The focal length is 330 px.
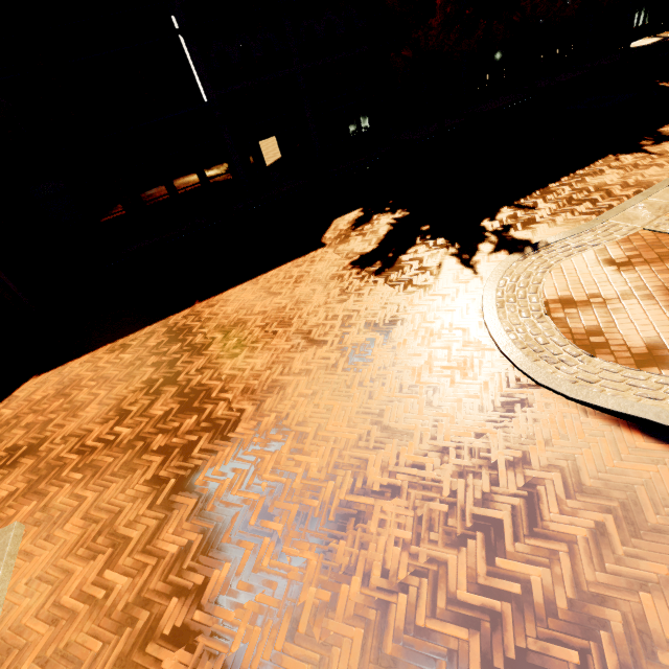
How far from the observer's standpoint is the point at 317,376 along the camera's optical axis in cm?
557

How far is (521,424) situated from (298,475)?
9.24 feet

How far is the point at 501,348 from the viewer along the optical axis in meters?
5.01

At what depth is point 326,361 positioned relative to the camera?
582cm

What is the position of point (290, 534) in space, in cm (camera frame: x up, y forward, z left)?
(-222, 372, 49)

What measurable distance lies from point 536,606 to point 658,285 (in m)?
5.05

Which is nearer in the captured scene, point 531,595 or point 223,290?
point 531,595

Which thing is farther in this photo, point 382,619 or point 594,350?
point 594,350

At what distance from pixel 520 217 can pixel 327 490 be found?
7822 millimetres

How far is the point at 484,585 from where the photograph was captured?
298 centimetres

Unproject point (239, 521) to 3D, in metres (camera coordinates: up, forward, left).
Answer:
(-2.22, 3.98, 1.13)

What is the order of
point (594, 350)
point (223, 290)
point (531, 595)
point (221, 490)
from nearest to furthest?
point (531, 595), point (221, 490), point (594, 350), point (223, 290)

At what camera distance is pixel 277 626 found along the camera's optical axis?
3.11 metres

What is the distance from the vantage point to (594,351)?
462 centimetres

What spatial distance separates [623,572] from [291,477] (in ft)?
10.9

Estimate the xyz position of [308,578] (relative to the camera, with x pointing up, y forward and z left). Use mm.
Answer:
(-2443, 3348, 256)

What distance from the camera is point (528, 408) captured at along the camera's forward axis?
4.21m

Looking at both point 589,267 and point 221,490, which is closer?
point 221,490

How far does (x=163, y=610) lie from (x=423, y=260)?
7.30 m

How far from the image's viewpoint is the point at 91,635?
11.2ft

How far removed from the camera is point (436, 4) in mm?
13047

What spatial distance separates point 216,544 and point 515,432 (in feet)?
12.2

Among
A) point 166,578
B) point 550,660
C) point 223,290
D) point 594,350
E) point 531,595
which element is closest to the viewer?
point 550,660
